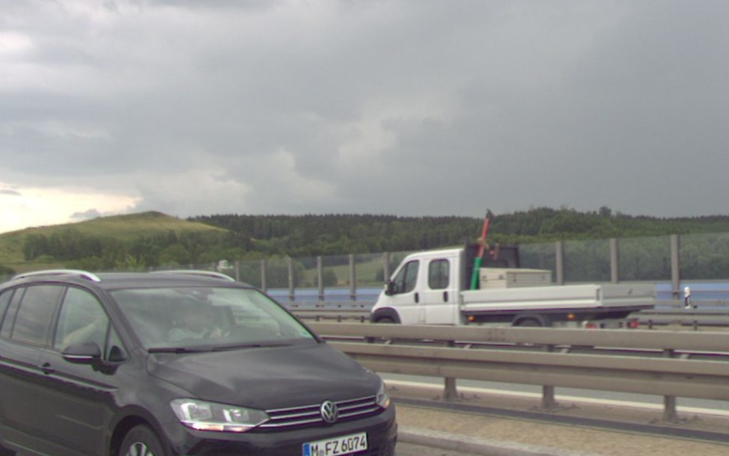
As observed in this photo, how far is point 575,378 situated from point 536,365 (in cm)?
46

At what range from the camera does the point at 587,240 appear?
1511 centimetres

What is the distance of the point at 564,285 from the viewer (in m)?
14.9

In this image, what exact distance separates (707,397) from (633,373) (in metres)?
0.75

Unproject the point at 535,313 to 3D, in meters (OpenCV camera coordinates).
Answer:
(3.36, 1.58, 15.34)

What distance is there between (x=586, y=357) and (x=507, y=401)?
4.23 ft

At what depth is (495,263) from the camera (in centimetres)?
1621

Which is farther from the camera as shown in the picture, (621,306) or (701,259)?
(621,306)

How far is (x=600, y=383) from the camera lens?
7.08 metres

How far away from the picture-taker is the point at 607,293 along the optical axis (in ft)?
46.4

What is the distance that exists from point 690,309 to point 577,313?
7.37ft

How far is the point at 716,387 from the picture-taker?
6280mm

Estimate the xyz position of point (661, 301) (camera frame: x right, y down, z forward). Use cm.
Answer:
(510, 120, 1334)

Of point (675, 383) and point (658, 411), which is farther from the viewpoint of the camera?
point (658, 411)

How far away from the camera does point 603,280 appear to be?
47.9 ft

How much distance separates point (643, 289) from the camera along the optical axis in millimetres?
15116

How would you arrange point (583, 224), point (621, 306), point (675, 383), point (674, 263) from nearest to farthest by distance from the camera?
point (675, 383)
point (621, 306)
point (583, 224)
point (674, 263)

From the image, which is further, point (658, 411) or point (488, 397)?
point (488, 397)

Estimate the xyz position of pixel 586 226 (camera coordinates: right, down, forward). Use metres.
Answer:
(4.30, -0.03, 15.13)

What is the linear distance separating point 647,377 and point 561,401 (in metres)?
2.80

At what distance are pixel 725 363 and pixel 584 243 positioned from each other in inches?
359

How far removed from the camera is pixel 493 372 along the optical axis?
8049mm

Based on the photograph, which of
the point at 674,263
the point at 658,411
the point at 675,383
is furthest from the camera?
the point at 674,263
